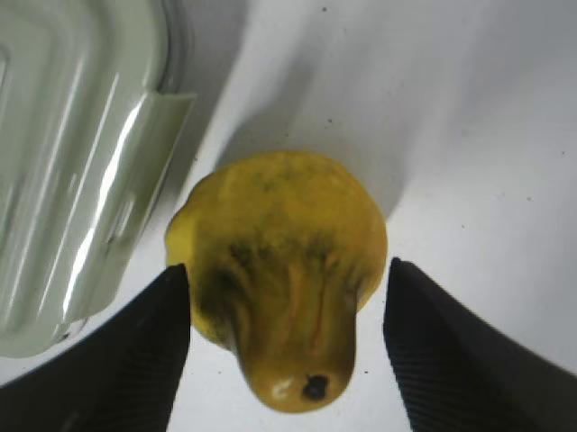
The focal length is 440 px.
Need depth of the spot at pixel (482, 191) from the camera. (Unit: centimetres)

16.4cm.

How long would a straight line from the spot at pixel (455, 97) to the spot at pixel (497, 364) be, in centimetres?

10.6cm.

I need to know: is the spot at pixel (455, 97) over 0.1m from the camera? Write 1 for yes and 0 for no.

1

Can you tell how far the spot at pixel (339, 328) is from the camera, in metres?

0.110m.

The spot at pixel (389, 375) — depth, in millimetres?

197mm.

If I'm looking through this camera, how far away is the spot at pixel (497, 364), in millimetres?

73mm.

